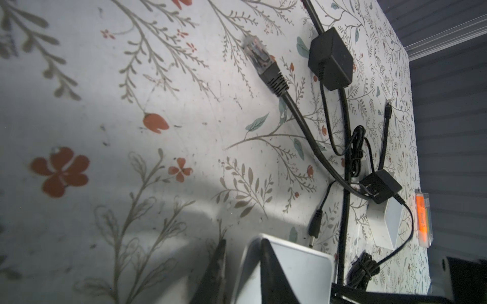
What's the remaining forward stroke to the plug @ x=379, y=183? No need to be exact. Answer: 12 cm.
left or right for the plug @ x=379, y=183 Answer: Right.
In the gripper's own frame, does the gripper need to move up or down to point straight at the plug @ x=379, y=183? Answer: Down.
